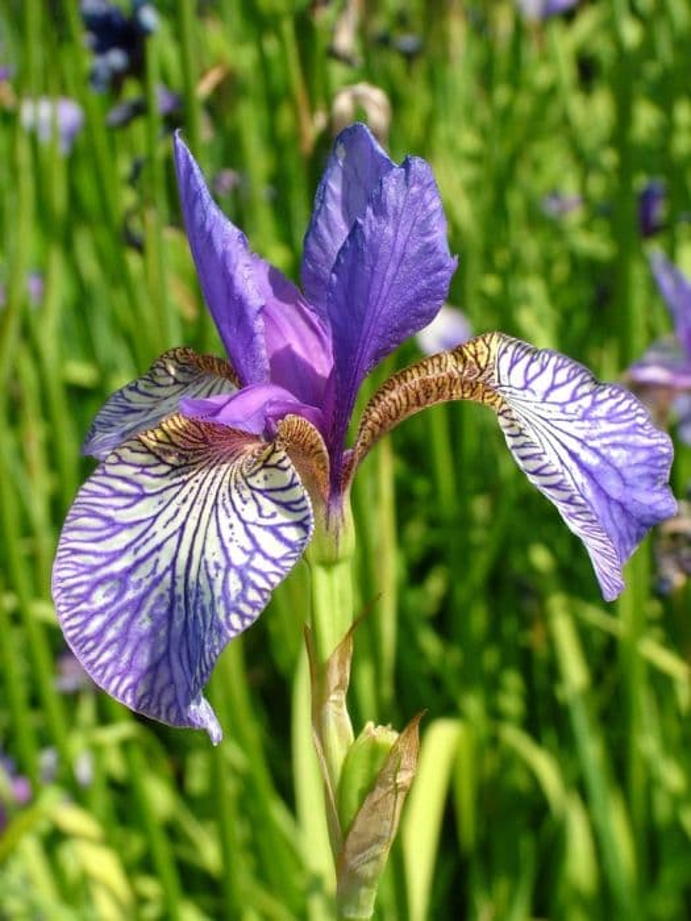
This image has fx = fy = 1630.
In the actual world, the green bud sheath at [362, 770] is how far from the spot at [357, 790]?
about 0.3 cm
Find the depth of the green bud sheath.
about 20.8 cm
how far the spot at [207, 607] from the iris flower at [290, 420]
about 2.9 cm
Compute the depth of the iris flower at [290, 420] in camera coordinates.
about 20.7 cm
